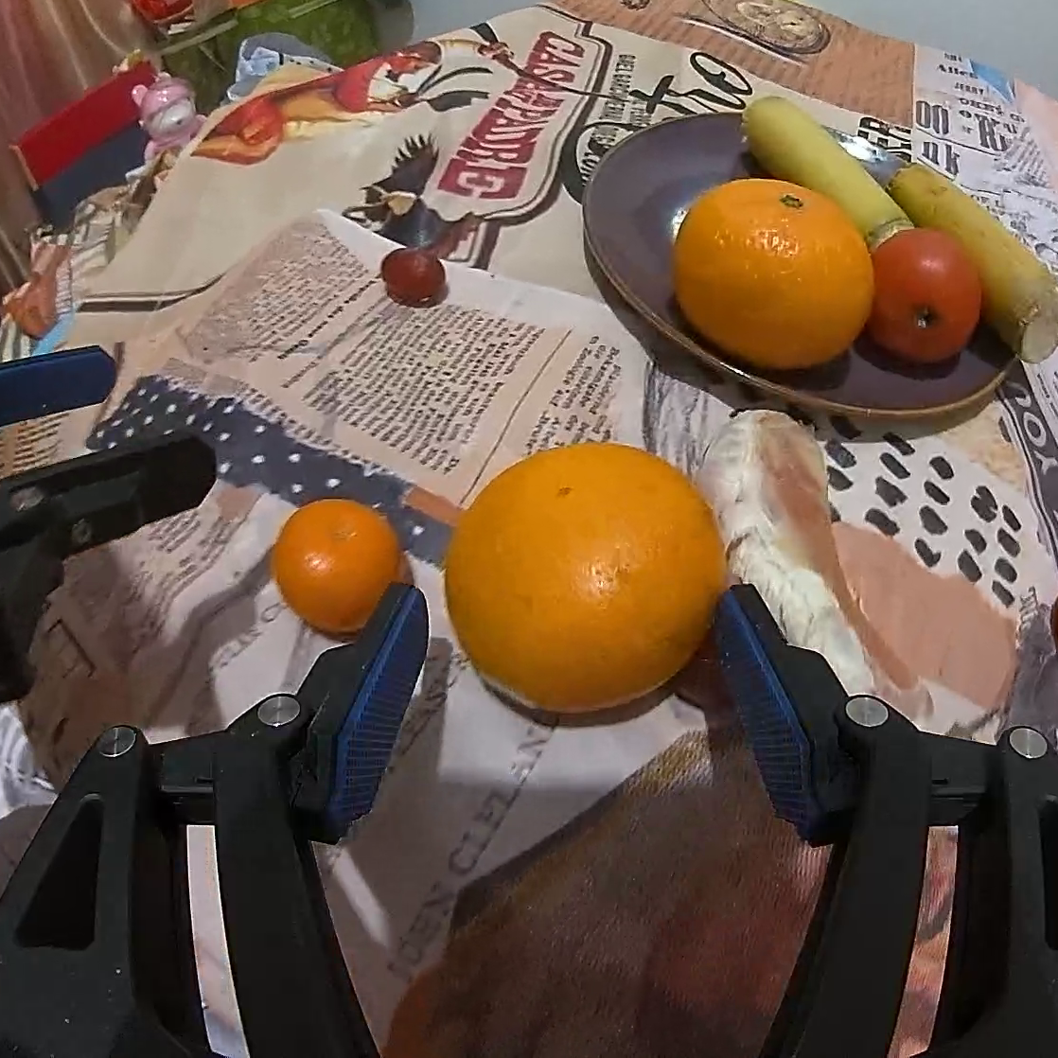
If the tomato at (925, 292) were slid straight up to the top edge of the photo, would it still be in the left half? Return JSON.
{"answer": "no"}
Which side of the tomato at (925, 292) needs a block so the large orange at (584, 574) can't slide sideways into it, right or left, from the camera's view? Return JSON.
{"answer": "left"}
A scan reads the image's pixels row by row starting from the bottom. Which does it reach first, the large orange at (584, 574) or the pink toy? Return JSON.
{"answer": "the large orange"}
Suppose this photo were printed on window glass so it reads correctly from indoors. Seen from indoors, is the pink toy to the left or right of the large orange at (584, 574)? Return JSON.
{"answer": "left"}
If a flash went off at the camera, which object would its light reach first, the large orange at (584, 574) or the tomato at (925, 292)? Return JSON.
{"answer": "the large orange"}
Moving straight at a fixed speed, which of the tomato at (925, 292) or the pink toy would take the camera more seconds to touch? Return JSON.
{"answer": "the pink toy"}
